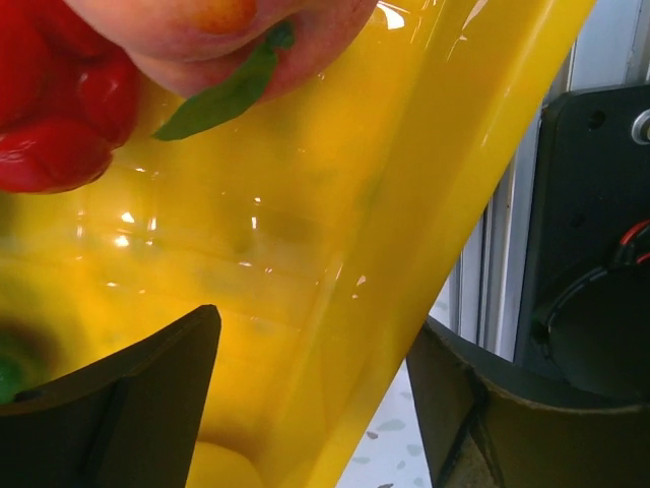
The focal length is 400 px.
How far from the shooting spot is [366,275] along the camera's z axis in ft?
0.484

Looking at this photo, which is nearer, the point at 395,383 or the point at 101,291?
the point at 101,291

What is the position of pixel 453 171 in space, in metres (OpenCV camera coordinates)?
(0.032, -0.020, 0.105)

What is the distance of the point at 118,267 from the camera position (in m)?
0.170

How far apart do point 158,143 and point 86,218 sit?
45 millimetres

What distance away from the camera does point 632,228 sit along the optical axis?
0.559 feet

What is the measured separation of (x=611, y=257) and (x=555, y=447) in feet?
0.487

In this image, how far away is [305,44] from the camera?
0.091 meters

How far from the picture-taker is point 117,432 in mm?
77

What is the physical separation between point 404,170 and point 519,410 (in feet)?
0.301

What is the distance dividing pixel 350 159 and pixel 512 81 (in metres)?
0.070

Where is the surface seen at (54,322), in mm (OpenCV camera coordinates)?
(-129, 35, 182)

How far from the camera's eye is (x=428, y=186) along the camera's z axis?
0.117 m

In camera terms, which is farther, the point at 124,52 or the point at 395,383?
the point at 395,383

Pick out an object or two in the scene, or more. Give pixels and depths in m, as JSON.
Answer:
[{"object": "yellow tray", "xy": [477, 133], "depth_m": 0.100}]

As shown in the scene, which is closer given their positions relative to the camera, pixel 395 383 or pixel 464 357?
pixel 464 357

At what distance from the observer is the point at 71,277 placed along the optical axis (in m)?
0.172

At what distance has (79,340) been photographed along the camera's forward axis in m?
0.187
